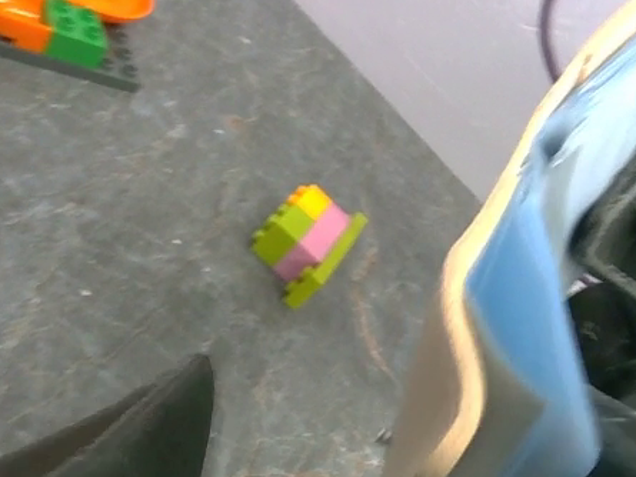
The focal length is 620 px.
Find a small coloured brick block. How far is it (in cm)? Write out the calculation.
Pixel: (76, 46)
Edge pixels: (64, 61), (82, 8)
Size in the image = √((82 − 64)² + (61 − 8)²) = 56 px
Real size ≈ 3.5 cm
Distance from the camera = focal length × real size / size in the image = 620 × 3.5 / 56 = 38.8 cm
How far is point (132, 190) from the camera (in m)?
0.37
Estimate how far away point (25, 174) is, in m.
0.32
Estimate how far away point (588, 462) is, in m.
0.09
